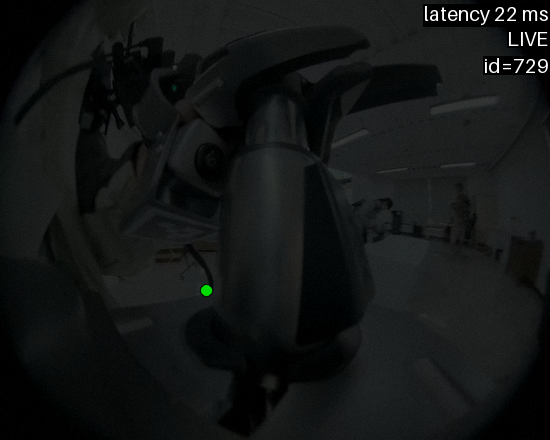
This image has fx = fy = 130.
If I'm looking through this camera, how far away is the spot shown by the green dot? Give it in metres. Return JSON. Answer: {"estimate_m": 1.42}
